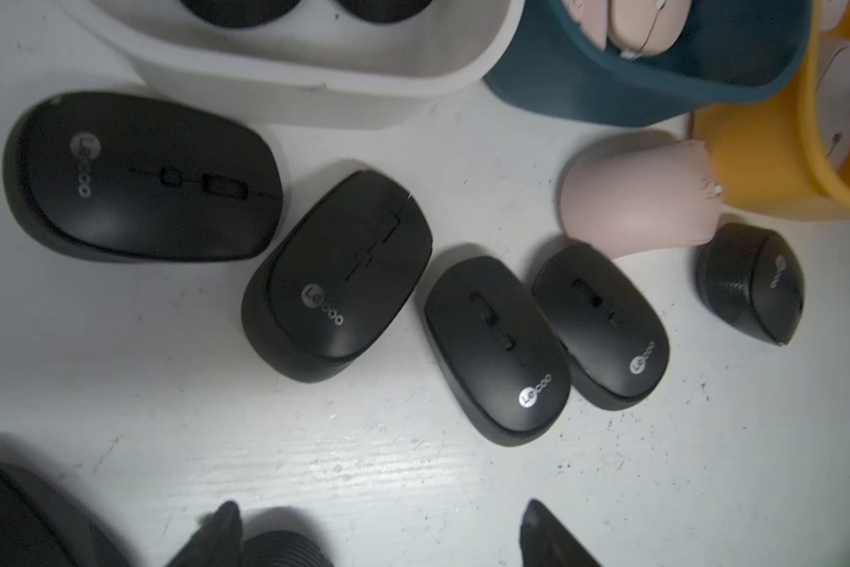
### Which side edge, left or right, could the black mouse at x=136, y=177 reach with the shorter sideways trip?
left

### If the gripper pushed the black mouse at x=136, y=177 sideways away from itself, which way would the black mouse at x=136, y=177 slide, left or right, from the camera's view?
left

### With two side-by-side cameras at this spot, which would have the bigger pixel offset between views: the pink mouse at x=640, y=201 or the black mouse at x=136, y=177?
the black mouse

### With +z pointing forward from the camera, does the black mouse at x=136, y=177 have the greater z coordinate compared with the pink mouse at x=640, y=201?
no

